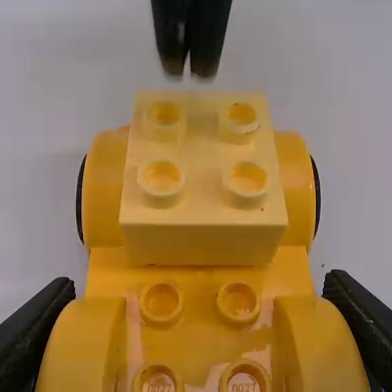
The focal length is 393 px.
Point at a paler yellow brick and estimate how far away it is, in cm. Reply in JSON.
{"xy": [203, 240], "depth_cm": 8.0}
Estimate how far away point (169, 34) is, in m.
0.06
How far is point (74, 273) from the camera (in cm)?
10.8
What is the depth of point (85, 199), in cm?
9.2
